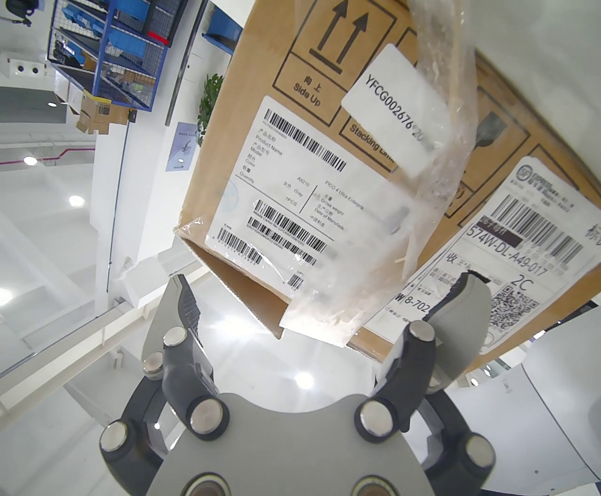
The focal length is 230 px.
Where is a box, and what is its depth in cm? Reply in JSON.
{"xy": [96, 116], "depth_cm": 217.7}
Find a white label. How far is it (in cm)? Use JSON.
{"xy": [535, 238], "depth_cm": 11.4}
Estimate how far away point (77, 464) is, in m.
2.634
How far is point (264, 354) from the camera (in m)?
4.589
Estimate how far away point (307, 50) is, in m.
0.099
